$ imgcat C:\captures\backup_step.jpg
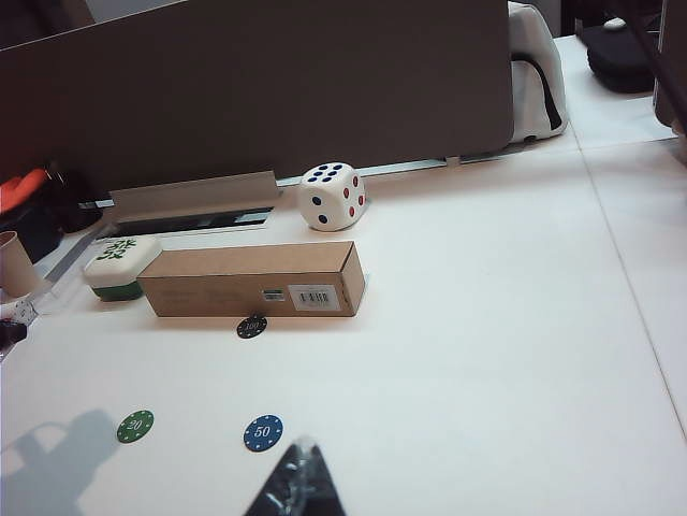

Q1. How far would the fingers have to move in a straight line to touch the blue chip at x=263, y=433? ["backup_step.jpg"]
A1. The blue chip at x=263, y=433 lies roughly 40.5 cm from the fingertips.

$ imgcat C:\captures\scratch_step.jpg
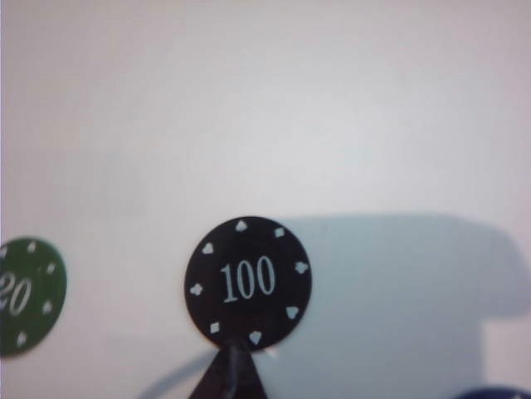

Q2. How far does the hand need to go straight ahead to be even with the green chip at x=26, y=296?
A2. The remaining forward travel before the fingers are even with the green chip at x=26, y=296 is 2.7 cm.

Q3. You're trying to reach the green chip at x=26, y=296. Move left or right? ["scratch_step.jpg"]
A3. With the gripper as reference, the green chip at x=26, y=296 sits to the left.

